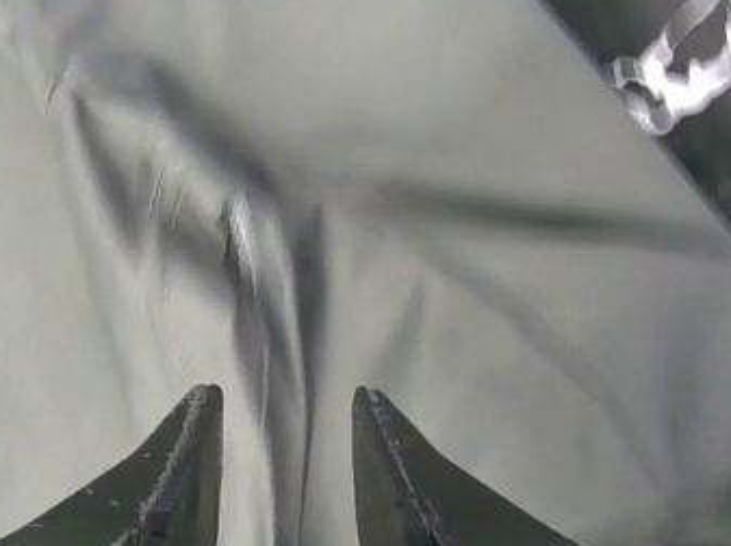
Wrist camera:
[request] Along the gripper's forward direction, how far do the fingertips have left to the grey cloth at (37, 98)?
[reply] 0.102 meters.
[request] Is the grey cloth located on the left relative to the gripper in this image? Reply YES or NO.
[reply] YES.
